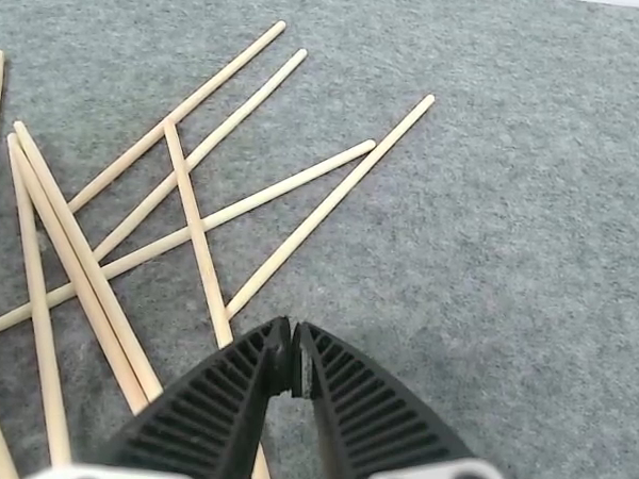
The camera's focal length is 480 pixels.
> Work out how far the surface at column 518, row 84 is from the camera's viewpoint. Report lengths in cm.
The scene depth at the surface at column 518, row 84 is 29.7 centimeters.
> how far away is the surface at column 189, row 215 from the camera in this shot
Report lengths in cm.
The distance between the lens and the surface at column 189, row 215 is 21.6 centimeters.
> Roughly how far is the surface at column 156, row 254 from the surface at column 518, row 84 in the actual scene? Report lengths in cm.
The real-world distance between the surface at column 156, row 254 and the surface at column 518, row 84 is approximately 23.6 centimeters.
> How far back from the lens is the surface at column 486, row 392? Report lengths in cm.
The surface at column 486, row 392 sits 19.3 centimeters from the camera.
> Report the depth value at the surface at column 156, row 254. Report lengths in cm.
Measured from the camera, the surface at column 156, row 254 is 20.9 centimeters away.
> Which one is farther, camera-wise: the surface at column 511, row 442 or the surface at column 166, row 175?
Between the surface at column 511, row 442 and the surface at column 166, row 175, the greater distance from the camera belongs to the surface at column 166, row 175.
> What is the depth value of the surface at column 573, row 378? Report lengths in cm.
From the lens, the surface at column 573, row 378 is about 20.0 centimeters away.
